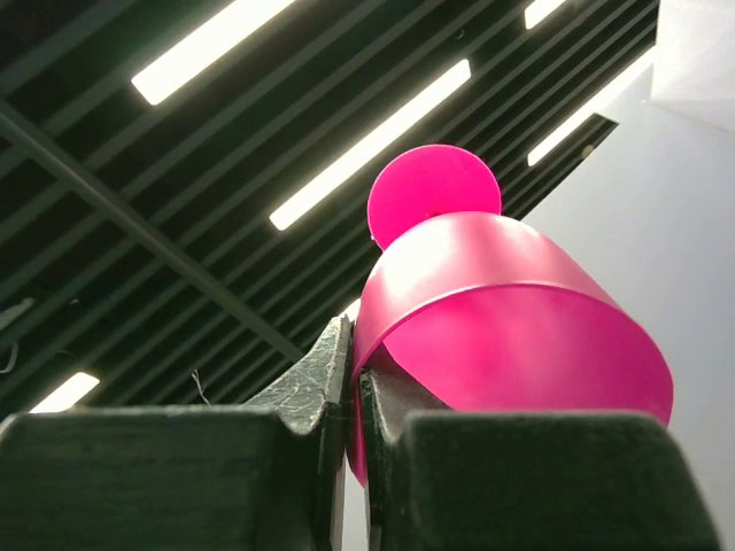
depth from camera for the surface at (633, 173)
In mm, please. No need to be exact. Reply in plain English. 905mm, roughly.
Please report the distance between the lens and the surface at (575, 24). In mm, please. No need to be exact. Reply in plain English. Around 2309mm.
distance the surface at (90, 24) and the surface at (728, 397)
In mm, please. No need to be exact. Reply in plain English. They're about 1679mm apart.
